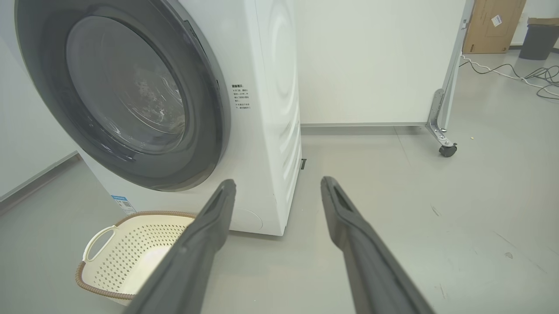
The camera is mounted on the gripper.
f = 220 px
the spot at pixel (211, 71) → the cardboard box seen at (493, 24) length (inches)	117.6
the spot at pixel (260, 278) → the spot at pixel (377, 133) length (inches)	34.4
the spot at pixel (477, 49) → the spot at pixel (414, 157) length (inches)	86.6
